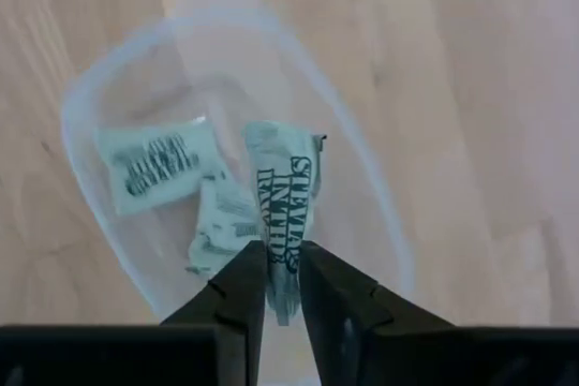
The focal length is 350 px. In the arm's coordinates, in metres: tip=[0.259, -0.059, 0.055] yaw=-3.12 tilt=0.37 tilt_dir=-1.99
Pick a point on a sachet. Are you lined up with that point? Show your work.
Sachet: at (279, 263)
Where the gripper would land: (279, 253)
Gap right in the picture: about -0.002 m
Gap up in the picture: about -0.002 m
Picture right, in the arm's axes = (cos(yaw), sin(yaw)) = (cos(-3.12), sin(-3.12)) = (-1.000, -0.022)
Picture up, in the arm's axes = (-sin(yaw), cos(yaw)) = (0.022, -1.000)
Move = gap right * picture right + gap up * picture up = -0.002 * (-1.000, -0.022) + (-0.002) * (0.022, -1.000) = (0.002, 0.002) m
Goal = tip + move = (0.259, -0.059) + (0.002, 0.002) = (0.261, -0.057) m
Length of the move = sqrt(0.002^2 + 0.002^2) = 0.003 m
Lined up (within 0.02 m)? 0.003 < 0.02, so yes
